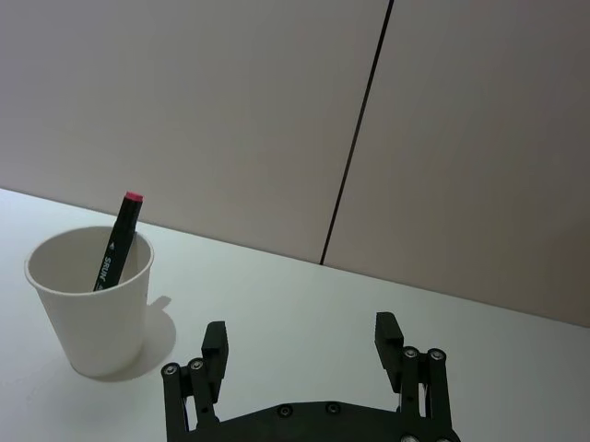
Pick the nearer of the point at 289,122 and the pen near 117,241.
=> the pen near 117,241
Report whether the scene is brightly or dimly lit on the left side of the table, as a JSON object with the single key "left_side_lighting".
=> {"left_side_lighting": "bright"}
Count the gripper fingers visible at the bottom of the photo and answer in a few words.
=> Two gripper fingers
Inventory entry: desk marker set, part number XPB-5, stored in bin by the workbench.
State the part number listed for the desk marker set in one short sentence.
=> The part number is XPB-5.
How far is the pen near 117,241 located from the point at 109,164? No need to be exact. Write numbers in words.
=> twenty-three centimetres
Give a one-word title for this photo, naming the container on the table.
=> Cup
Give me the range from the camera to the point at 324,225. No need to be exact. Write numbers in words.
=> forty-nine centimetres
distance camera the point at 413,402
No need to be exact. Write numbers in words.
=> thirteen centimetres
